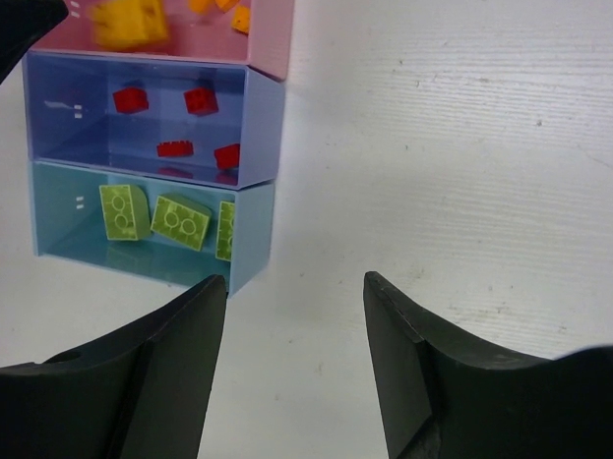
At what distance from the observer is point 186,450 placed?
10.1 cm

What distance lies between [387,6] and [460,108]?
86 millimetres

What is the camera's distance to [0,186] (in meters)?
0.390

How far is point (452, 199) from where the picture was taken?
28.0 cm

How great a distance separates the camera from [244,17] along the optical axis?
28.0 centimetres

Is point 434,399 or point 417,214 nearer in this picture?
point 434,399

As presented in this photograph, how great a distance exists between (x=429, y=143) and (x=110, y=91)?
0.876ft

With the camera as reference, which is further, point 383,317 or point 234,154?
point 234,154

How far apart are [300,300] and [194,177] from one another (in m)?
0.135

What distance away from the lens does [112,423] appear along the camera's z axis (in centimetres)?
6.5

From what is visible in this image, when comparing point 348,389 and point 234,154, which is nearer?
point 234,154

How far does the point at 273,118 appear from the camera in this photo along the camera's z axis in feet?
0.910

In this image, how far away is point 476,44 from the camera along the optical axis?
255mm

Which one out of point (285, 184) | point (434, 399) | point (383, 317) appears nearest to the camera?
point (434, 399)

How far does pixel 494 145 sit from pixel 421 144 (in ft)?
0.159

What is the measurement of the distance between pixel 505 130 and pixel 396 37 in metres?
0.098

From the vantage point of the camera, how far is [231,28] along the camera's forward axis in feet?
0.957

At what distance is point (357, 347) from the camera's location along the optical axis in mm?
324

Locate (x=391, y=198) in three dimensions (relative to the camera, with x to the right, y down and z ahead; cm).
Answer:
(6.3, -2.4, 29.1)

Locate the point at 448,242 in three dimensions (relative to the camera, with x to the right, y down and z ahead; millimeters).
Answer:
(105, 10, 287)

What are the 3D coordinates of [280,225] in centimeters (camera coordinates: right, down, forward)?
(-2.1, -0.3, 31.9)

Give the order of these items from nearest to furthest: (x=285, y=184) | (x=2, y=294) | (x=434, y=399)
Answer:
(x=434, y=399) → (x=285, y=184) → (x=2, y=294)

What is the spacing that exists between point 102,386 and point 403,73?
26.8 cm
